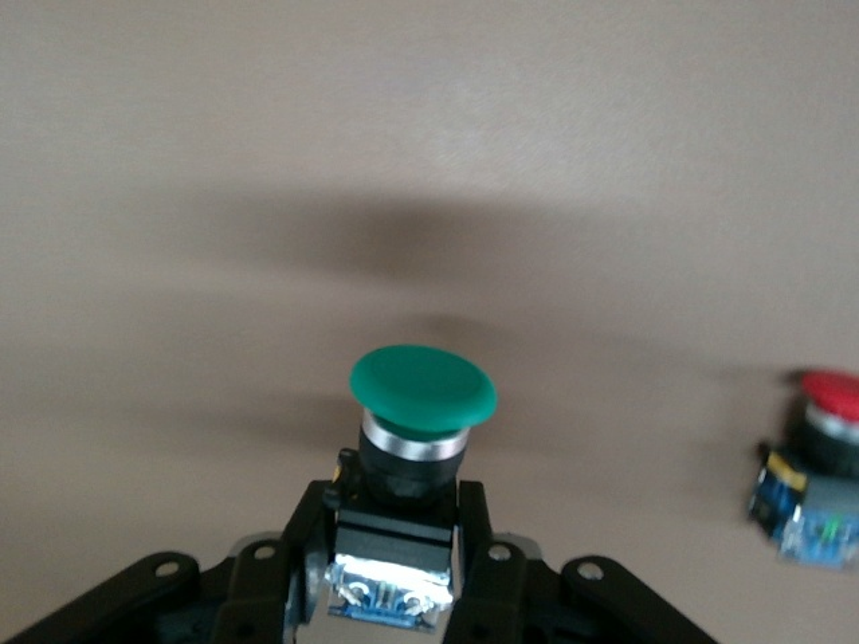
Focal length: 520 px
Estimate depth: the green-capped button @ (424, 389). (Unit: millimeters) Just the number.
131
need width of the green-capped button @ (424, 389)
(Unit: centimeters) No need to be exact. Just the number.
4
